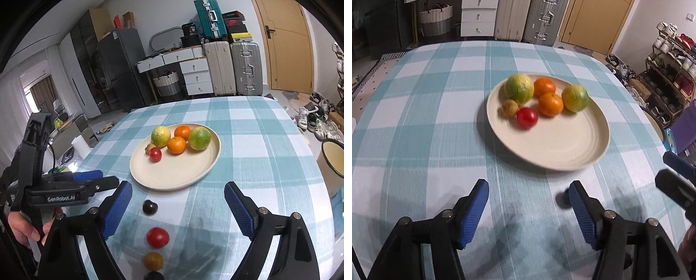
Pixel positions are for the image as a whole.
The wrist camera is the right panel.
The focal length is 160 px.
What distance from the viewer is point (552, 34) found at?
4.934 ft

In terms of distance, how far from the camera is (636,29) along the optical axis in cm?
159.3

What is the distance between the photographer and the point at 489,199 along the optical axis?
18.7 cm

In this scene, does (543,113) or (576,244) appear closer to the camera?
(576,244)

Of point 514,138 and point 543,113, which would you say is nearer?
point 514,138

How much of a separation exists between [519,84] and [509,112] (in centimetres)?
5.1

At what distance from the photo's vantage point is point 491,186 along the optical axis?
0.198m

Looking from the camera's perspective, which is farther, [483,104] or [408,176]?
[483,104]

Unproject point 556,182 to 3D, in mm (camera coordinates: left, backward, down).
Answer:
(-47, -218, 61)

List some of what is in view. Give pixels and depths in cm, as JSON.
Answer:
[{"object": "plate", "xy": [587, 144], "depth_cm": 26.2}]

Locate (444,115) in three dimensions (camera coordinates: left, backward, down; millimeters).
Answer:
(139, -250, -43)

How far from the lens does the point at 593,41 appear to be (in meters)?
2.079

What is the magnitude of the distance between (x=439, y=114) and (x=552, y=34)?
1773mm

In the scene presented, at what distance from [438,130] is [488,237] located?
17.8 cm

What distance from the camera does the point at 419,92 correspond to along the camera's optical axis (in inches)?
10.67

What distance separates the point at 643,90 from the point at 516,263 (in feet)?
6.446

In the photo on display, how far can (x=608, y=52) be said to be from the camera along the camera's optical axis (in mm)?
2246

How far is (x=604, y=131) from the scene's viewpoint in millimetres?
265
